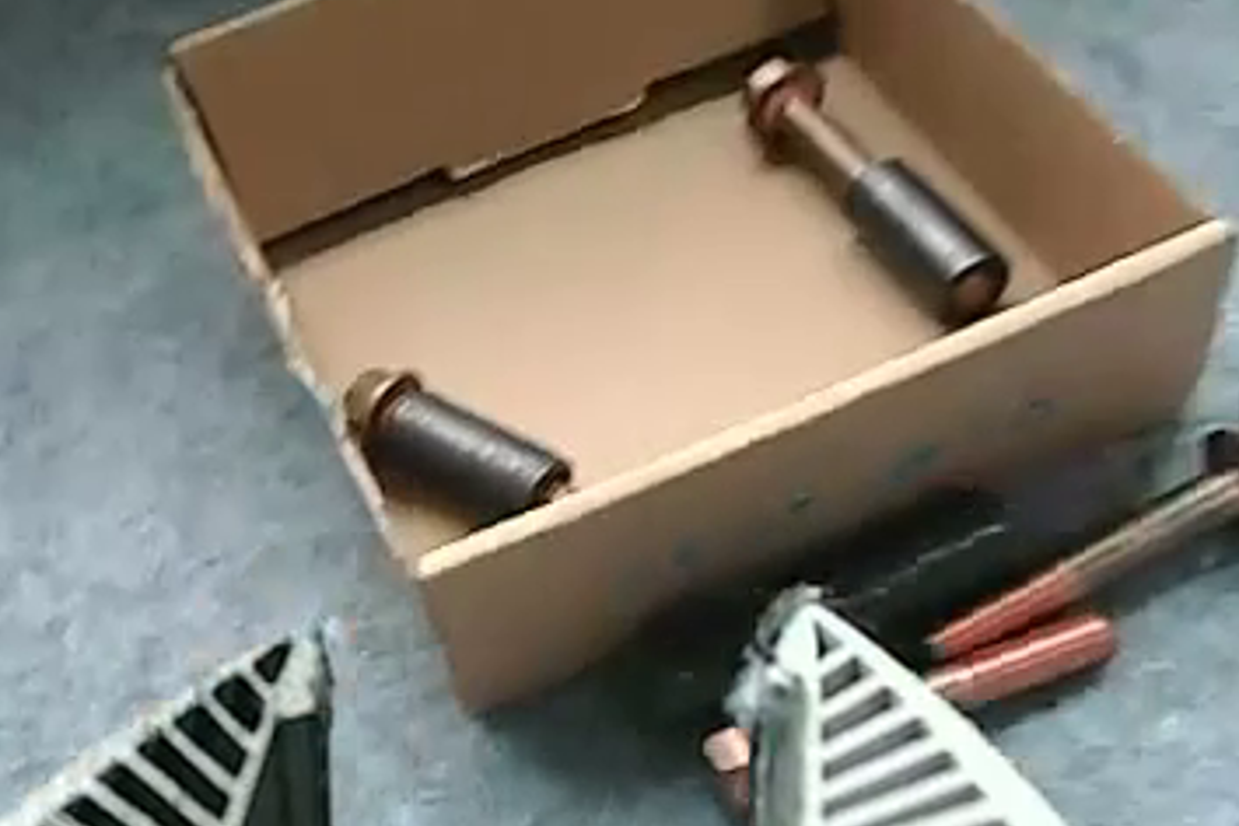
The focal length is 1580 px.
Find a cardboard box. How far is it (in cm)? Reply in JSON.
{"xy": [477, 166], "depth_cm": 36.8}
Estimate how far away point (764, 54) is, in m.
0.377
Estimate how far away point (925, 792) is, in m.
0.103
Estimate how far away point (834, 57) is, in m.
0.374
